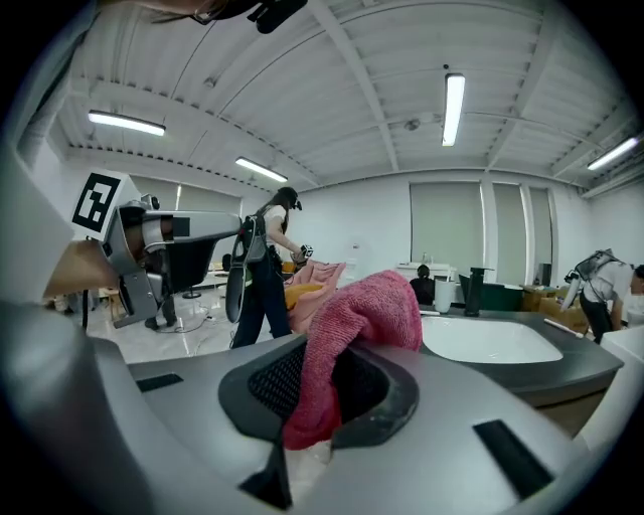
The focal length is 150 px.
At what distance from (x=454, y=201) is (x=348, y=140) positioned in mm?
2323

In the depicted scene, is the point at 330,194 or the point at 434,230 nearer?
the point at 434,230

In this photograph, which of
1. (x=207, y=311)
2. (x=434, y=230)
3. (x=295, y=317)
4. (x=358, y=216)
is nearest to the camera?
(x=295, y=317)

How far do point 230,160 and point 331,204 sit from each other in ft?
8.207

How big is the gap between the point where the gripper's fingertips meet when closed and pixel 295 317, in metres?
1.299

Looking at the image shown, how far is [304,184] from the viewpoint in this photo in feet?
12.640

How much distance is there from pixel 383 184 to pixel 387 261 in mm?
1665

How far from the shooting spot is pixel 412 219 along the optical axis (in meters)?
2.794

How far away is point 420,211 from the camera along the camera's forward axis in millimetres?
2702

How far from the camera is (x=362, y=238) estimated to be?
331.2 cm

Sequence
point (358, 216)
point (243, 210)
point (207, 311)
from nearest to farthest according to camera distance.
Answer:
point (207, 311) → point (358, 216) → point (243, 210)

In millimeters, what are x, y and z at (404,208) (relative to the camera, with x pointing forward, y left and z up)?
(2824, -1651, 1034)

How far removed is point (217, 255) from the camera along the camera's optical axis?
3.635m

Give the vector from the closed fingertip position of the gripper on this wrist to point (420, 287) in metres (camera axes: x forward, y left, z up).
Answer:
(1.651, -1.255, -0.311)

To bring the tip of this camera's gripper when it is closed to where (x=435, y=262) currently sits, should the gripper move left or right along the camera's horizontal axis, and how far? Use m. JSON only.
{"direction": "right", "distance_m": 2.202}

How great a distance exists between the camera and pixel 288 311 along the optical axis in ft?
4.237

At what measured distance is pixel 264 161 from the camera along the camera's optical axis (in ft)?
8.714

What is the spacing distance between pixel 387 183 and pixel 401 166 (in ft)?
1.538

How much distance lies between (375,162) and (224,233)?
3.461m

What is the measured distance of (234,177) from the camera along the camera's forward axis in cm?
336.6

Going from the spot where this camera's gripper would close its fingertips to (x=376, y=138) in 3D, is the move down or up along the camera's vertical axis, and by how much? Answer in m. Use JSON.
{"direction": "up", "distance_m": 2.011}

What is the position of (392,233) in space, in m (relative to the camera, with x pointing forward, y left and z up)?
(2.985, -1.447, 0.526)

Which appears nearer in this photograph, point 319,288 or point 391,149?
point 319,288

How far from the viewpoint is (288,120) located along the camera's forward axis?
1.685m

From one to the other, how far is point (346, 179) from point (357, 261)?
1.899m

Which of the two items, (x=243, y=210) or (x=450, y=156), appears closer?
(x=450, y=156)

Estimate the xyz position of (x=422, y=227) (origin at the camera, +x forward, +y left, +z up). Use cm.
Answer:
(270.1, -197.2, 62.6)
